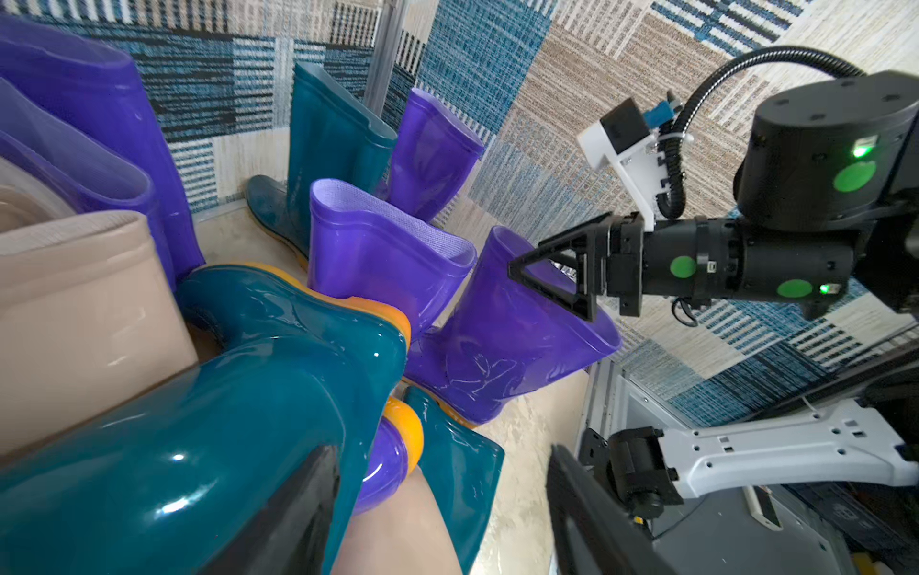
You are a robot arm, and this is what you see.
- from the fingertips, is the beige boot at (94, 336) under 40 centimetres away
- Yes.
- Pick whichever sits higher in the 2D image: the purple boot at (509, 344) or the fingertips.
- The purple boot at (509, 344).
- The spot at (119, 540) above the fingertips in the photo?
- No.
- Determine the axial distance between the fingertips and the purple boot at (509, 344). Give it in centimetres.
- Around 24.3 centimetres.
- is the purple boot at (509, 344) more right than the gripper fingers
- Yes.
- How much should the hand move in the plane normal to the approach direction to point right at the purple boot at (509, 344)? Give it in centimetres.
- Right 7.6 centimetres, down 14.6 centimetres.
